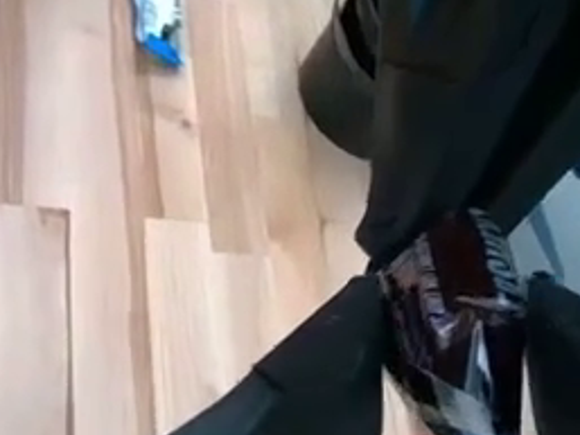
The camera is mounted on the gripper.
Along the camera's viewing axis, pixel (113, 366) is 415 millimeters out.
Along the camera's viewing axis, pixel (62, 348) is 405 millimeters out.
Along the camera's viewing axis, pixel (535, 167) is 122 millimeters out.
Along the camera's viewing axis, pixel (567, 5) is 108 millimeters out.
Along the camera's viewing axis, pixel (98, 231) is 443 millimeters out.
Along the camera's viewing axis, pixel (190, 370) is 436 millimeters out.
